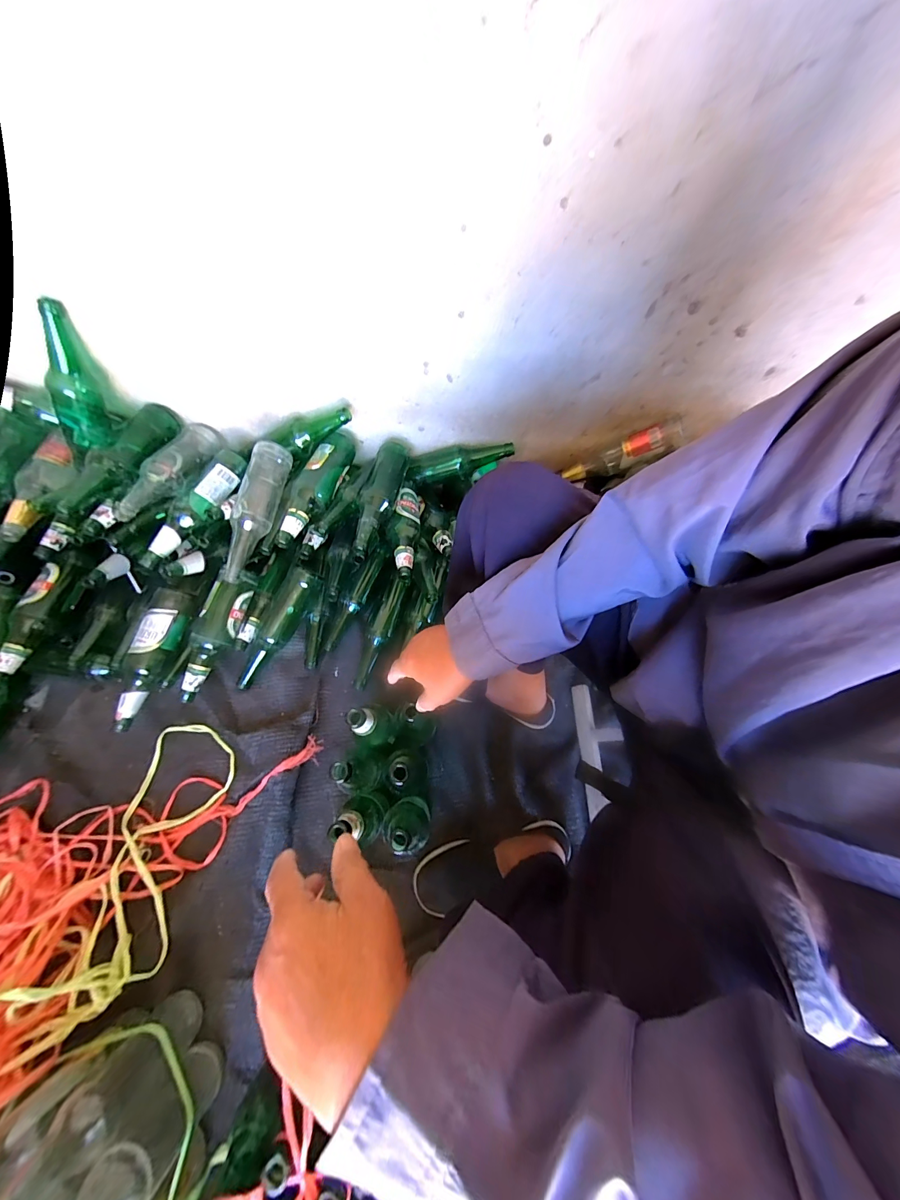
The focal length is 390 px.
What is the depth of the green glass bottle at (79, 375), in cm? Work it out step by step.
Opposite edges: (43, 296), (97, 449)
True span ≈ 26.3 cm
Span in pixels = sqrt((97 - 43)^2 + (449 - 296)^2) = 162 px
Distance from the camera = focal length * true span / span in pixels = 390 * 26.3 / 162 = 63.3 cm
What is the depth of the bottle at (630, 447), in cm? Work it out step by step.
Opposite edges: (566, 480), (683, 428)
True span ≈ 27.1 cm
Span in pixels = sqrt((683 - 566)^2 + (480 - 428)^2) = 128 px
Distance from the camera = focal length * true span / span in pixels = 390 * 27.1 / 128 = 82.6 cm
